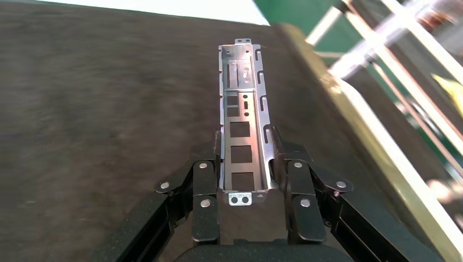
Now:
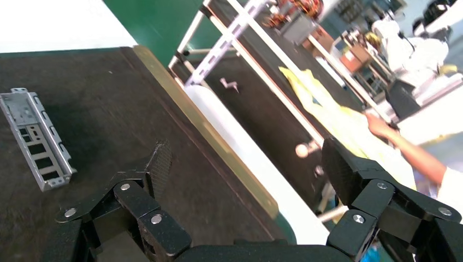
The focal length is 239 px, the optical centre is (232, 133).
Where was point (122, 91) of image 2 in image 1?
[270, 67]
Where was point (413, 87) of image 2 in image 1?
out of view
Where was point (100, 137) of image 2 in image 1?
hidden
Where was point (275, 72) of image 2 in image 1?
[431, 83]
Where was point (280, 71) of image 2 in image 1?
[436, 81]
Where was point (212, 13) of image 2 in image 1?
[353, 11]
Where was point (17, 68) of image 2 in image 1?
[179, 27]
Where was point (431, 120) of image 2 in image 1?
out of view
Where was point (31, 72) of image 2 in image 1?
[189, 33]
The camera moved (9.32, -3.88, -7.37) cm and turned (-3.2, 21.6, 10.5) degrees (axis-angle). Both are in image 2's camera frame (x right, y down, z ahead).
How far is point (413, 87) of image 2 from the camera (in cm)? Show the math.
Match in image 1: out of view, so can't triangulate
Depth by eye ≈ 161.1 cm
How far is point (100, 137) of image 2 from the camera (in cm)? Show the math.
Match in image 1: hidden, so can't triangulate
Depth by eye ≈ 33.6 cm
